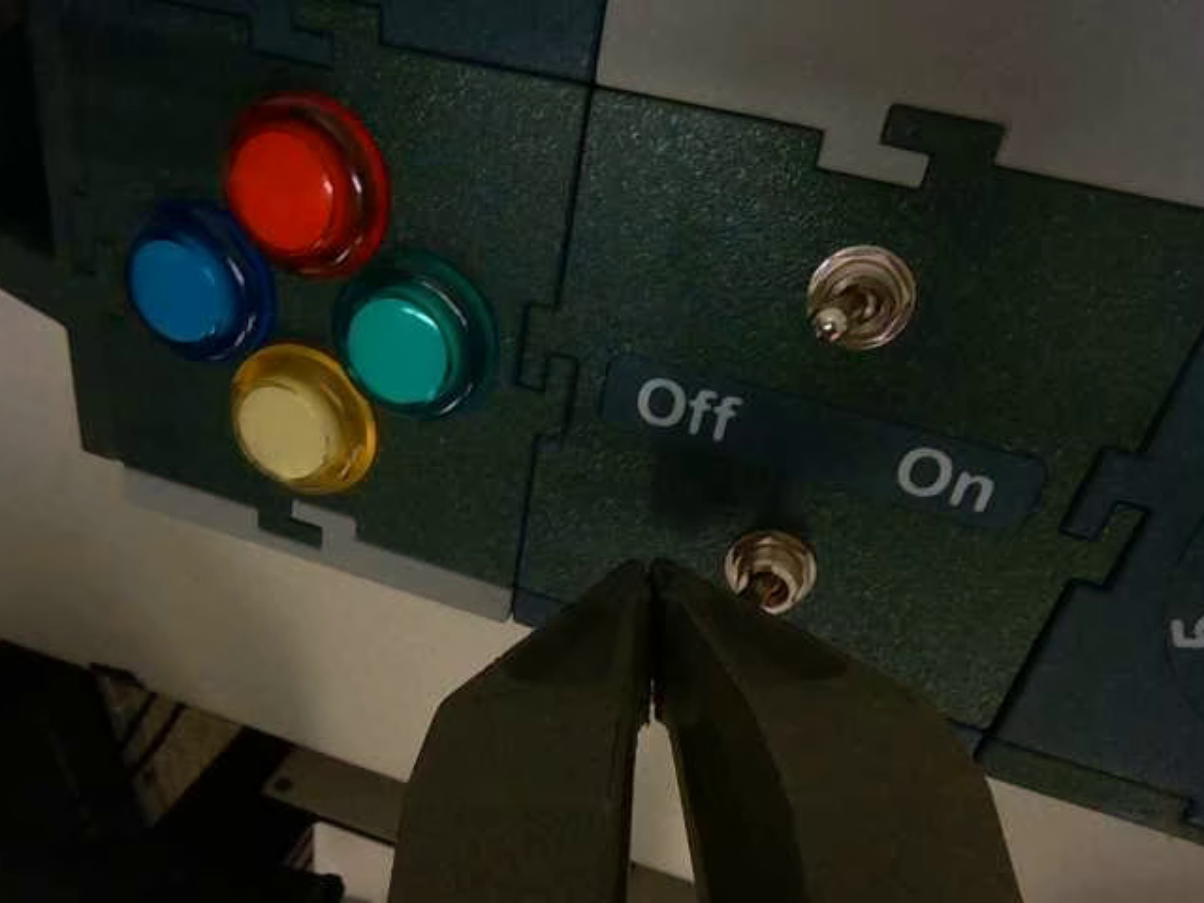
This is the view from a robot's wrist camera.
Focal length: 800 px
(1) I'm curious how wide the top switch at (855, 303) is. Tell me briefly.
Solution: About 0.017m.
(2) Determine whether the top switch at (855, 303) or the bottom switch at (768, 570) is closer to the camera. Answer in a sentence.
Solution: The top switch is nearer the lens.
